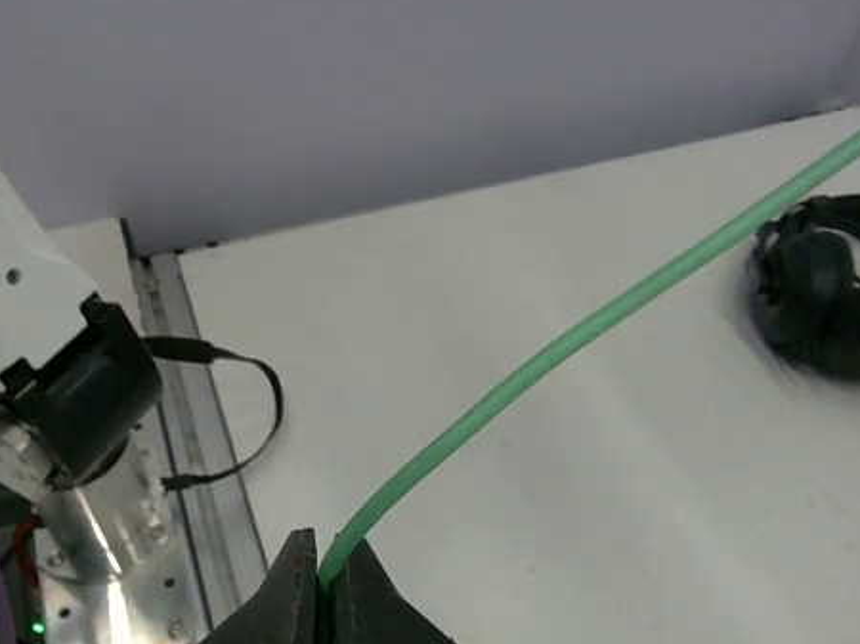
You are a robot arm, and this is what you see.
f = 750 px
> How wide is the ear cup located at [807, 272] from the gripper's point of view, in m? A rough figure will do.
0.06 meters
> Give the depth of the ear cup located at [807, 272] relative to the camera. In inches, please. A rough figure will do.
20 inches
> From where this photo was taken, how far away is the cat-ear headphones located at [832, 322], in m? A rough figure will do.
0.49 meters
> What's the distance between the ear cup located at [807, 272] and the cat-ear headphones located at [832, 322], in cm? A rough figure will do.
4 centimeters
